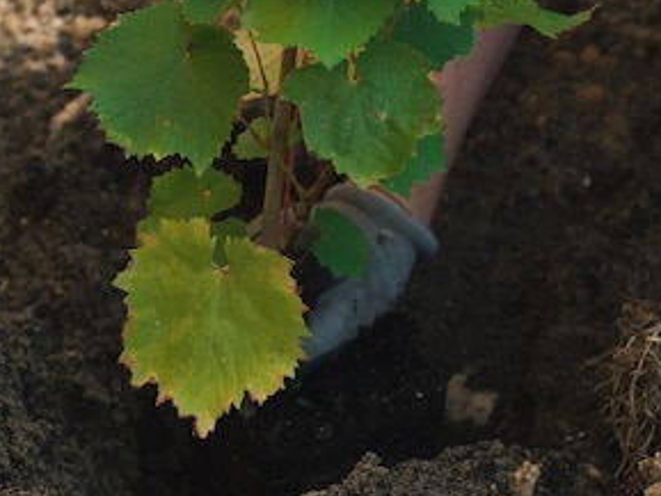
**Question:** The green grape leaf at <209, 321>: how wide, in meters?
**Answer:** 0.10 meters

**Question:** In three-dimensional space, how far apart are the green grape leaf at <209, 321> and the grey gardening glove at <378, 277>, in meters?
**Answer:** 0.22 meters

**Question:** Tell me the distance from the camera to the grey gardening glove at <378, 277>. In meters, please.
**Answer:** 1.57 meters

